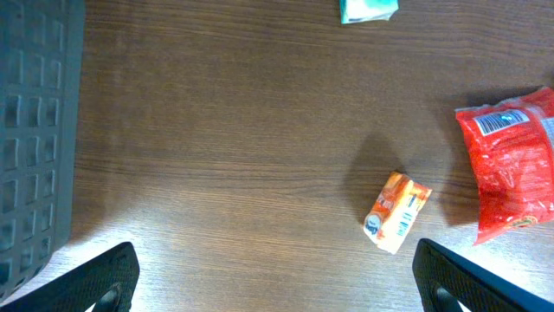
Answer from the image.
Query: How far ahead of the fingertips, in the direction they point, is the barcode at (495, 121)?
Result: around 19.4 cm
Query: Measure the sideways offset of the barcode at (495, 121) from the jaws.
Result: right by 21.7 cm
